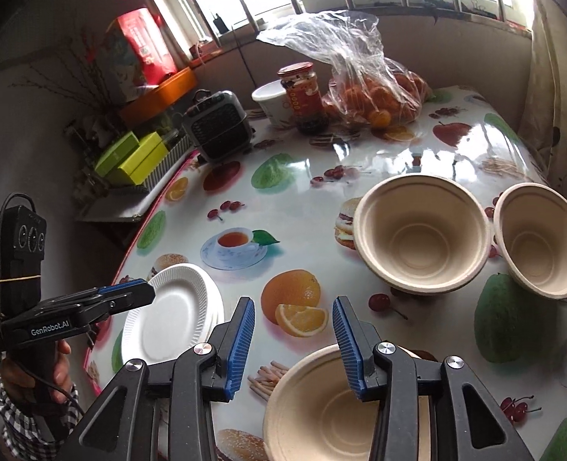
how far is it the bowl at 323,416 to the point at 296,288
[mm] Reply in plain English. About 133 millimetres apart.
How much is the distance from the point at 114,336 to the point at 180,328? [mm] Reply in plain English. Straight line: 169 millimetres.
From this vantage point, how far off is the point at 428,353? [mm] Reply in plain English. The point at 428,353 sits about 157 millimetres away.
So how far is the point at 428,353 from the point at 408,121? [mm] Reply in plain English. About 371 millimetres.
What's the camera's distance to the bowl at 323,416? [mm] Reply in plain English. That's 154 millimetres.
Can you tell if the point at 272,74 is more than 1000 millimetres away from the camera? No.
